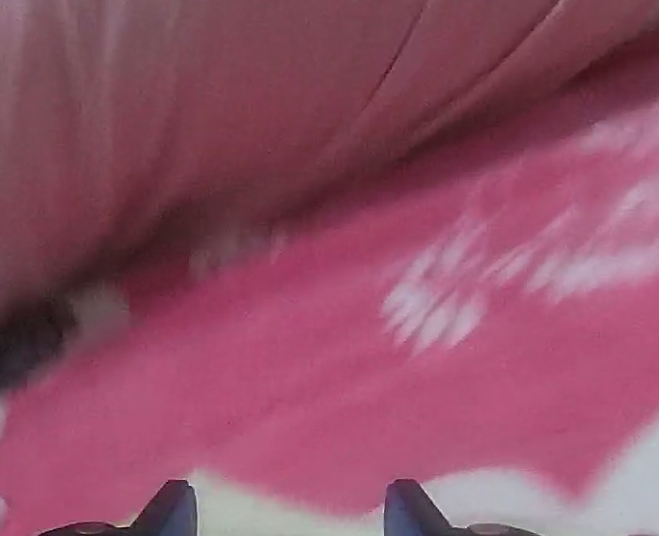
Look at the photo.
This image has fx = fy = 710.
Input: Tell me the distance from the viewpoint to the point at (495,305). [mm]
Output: The point at (495,305) is at a depth of 288 mm.
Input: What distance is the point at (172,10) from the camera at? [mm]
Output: The depth of the point at (172,10) is 267 mm.
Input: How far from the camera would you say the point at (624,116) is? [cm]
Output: The depth of the point at (624,116) is 34.7 cm.
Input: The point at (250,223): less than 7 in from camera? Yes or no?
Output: No.
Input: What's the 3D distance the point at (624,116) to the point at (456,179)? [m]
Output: The real-world distance between the point at (624,116) and the point at (456,179) is approximately 0.097 m.
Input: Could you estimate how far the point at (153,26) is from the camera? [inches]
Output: The distance between the lens and the point at (153,26) is 10.6 in.
